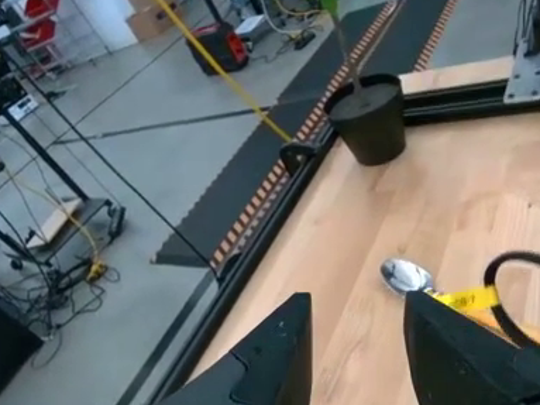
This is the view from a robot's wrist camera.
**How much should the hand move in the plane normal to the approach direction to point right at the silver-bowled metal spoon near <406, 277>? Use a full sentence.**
Move the gripper 7.6 centimetres to the right and 15.2 centimetres down.

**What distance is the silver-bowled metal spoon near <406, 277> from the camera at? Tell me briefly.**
About 48.4 centimetres.

